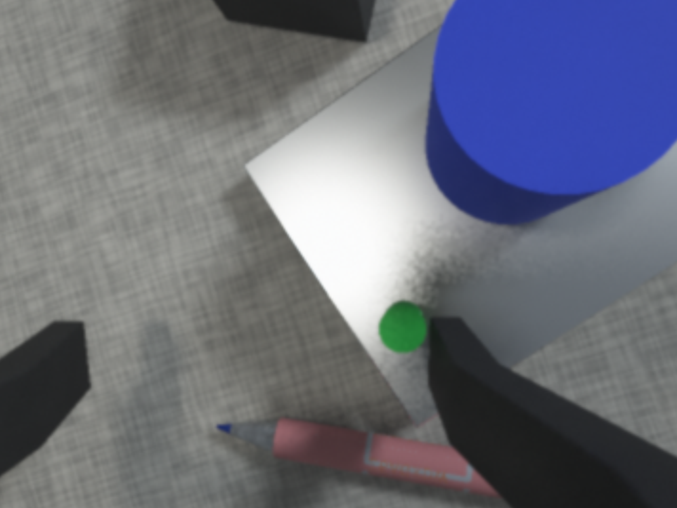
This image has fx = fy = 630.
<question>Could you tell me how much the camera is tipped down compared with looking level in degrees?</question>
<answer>83 degrees</answer>
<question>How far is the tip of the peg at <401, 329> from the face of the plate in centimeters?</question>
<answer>3.1 centimetres</answer>
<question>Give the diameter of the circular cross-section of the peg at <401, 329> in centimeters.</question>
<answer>1.1 centimetres</answer>
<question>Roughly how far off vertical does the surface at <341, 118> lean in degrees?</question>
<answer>90 degrees</answer>
